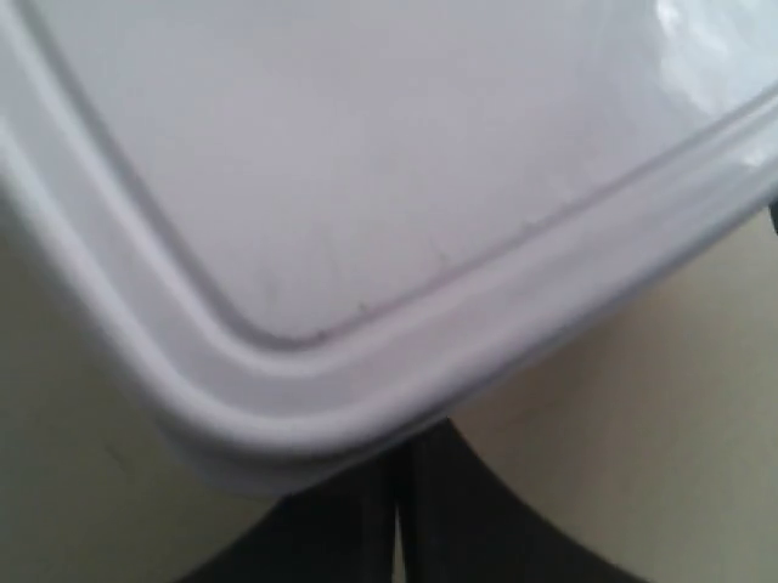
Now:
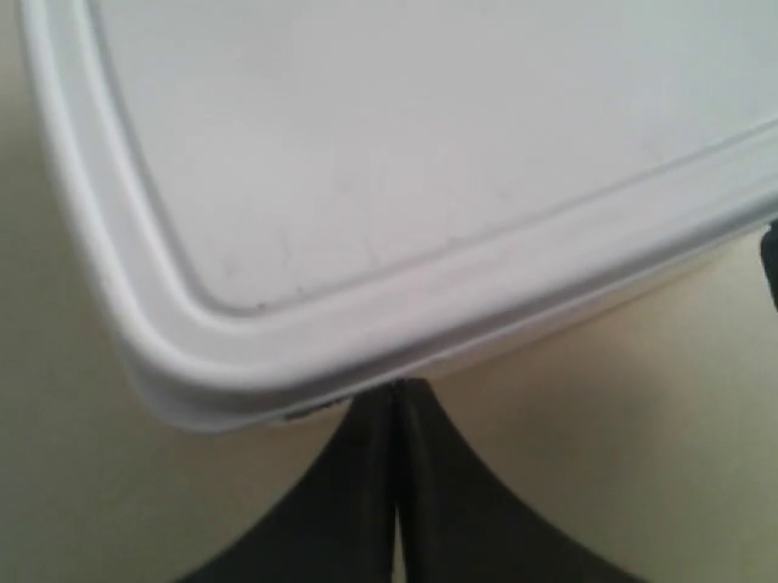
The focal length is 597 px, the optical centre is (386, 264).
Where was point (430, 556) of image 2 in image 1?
on the gripper
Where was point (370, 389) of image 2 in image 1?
on the gripper
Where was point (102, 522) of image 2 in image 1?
out of view
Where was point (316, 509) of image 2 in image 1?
on the gripper
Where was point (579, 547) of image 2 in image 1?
on the gripper
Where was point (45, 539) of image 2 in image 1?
out of view
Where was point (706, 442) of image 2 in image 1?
out of view
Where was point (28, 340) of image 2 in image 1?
out of view
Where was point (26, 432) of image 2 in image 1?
out of view
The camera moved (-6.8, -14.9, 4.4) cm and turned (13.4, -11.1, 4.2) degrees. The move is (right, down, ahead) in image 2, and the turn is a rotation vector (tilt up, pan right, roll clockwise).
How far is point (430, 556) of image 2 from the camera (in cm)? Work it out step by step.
In image 1: it moves with the camera, so can't triangulate
Estimated depth ≈ 6.2 cm
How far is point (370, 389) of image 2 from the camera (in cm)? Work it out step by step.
In image 1: it moves with the camera, so can't triangulate
Estimated depth ≈ 10.8 cm
